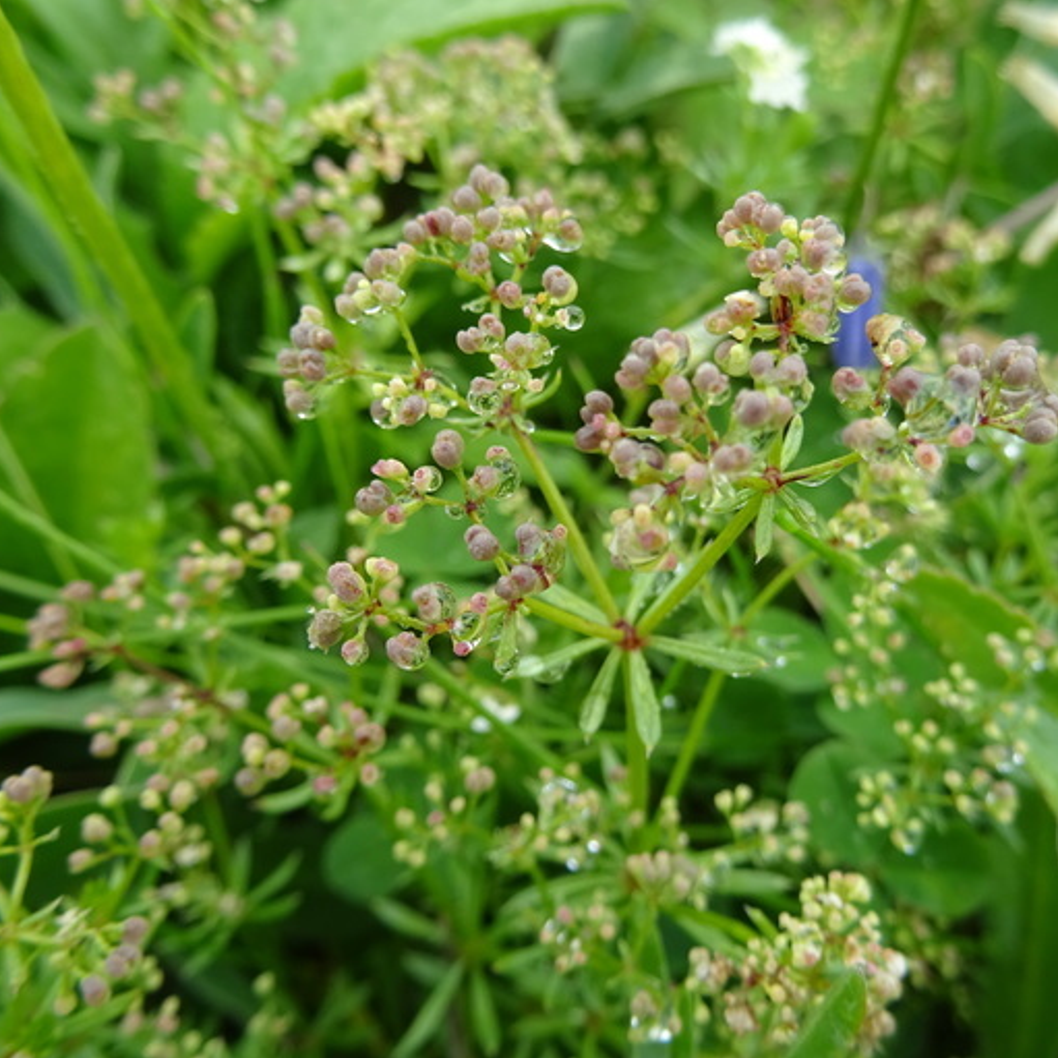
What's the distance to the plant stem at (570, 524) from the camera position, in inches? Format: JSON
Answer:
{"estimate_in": 3.1}
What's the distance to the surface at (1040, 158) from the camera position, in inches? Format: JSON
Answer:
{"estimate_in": 6.0}
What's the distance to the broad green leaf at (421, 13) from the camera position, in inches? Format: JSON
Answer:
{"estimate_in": 5.2}
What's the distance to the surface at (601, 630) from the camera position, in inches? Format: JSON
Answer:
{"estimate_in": 3.1}
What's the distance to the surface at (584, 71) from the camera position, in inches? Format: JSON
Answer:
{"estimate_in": 5.8}
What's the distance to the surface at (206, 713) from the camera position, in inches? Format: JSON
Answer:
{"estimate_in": 3.6}
